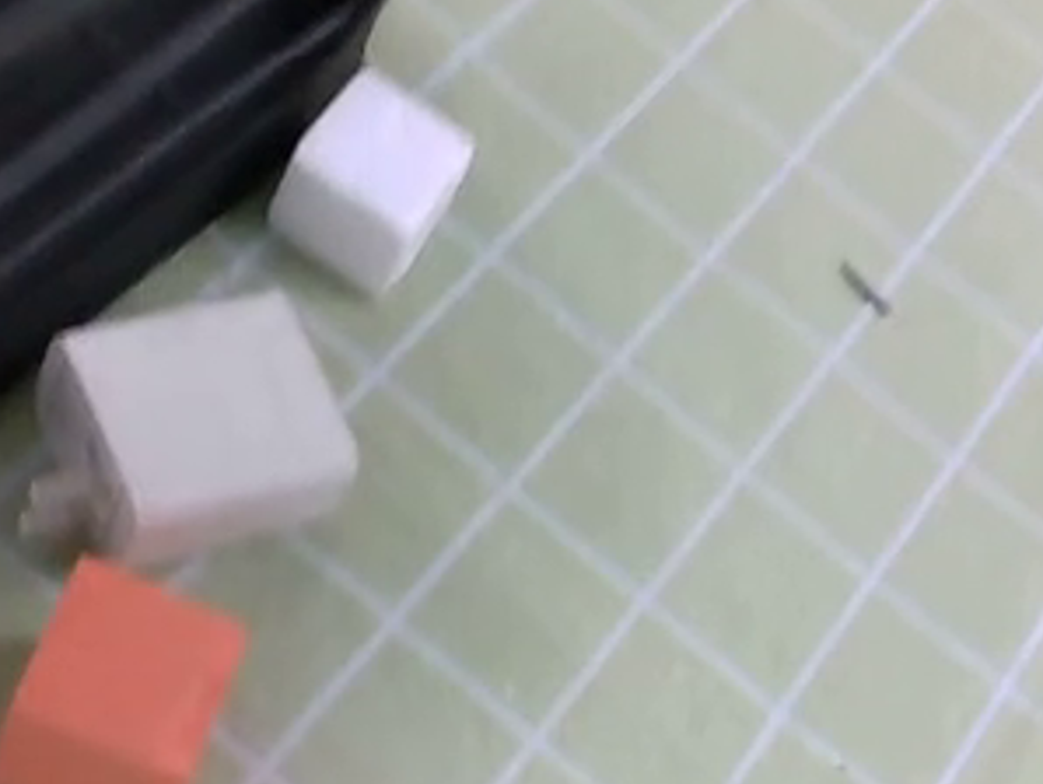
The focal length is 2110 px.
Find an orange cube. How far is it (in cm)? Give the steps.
Pixel: (117, 705)
Opposite edges: (27, 669), (202, 749)
Apparent size = √((202 - 27)² + (749 - 669)²) = 192 px
True size ≈ 3.6 cm
Depth = focal length × true size / apparent size = 2110 × 3.6 / 192 = 39.6 cm
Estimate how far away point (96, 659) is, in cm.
39.5
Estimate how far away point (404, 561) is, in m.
0.471
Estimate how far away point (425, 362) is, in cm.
50.0
